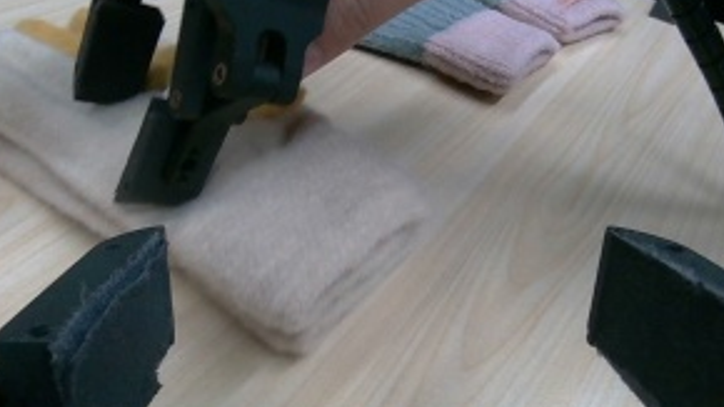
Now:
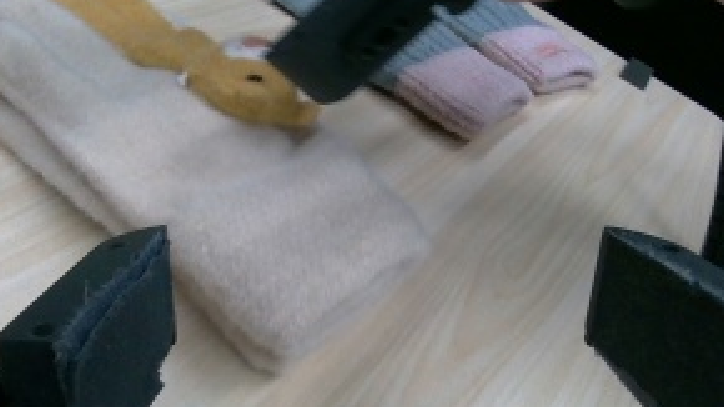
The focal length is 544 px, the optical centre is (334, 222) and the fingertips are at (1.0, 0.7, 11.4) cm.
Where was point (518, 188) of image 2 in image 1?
[554, 134]
